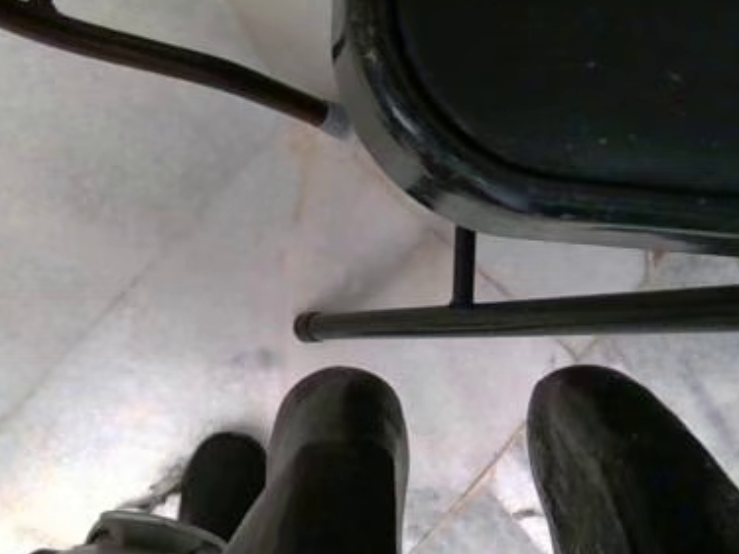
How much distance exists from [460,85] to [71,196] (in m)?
0.459

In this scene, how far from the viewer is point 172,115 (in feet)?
2.093

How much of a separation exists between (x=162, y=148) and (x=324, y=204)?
13.5 cm

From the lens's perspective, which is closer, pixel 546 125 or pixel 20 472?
pixel 546 125

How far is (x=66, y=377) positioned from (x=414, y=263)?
11.42 inches

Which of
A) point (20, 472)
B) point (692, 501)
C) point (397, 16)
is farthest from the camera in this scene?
point (20, 472)

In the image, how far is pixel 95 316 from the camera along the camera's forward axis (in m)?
0.624

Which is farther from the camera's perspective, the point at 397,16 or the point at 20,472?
the point at 20,472

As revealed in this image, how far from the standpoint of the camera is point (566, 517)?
8.5 centimetres

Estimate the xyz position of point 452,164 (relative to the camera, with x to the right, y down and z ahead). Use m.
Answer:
(0.026, -0.034, 0.249)

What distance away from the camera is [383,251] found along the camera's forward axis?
24.93 inches

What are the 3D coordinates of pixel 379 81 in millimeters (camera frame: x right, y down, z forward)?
(3, -58, 246)

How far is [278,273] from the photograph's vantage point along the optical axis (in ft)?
2.071

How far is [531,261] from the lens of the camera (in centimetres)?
63.3

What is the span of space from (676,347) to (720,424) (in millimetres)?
78

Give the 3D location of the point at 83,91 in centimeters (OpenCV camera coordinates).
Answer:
(-22.5, -14.4, 63.6)

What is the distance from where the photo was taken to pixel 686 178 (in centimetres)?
25.7

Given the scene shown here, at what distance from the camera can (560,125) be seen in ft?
0.836

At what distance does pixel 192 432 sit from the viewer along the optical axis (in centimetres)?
61.9

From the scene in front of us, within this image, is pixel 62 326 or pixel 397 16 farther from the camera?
pixel 62 326

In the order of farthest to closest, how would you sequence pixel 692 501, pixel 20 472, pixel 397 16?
pixel 20 472 > pixel 397 16 > pixel 692 501

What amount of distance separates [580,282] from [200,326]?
0.304m

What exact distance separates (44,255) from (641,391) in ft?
2.000
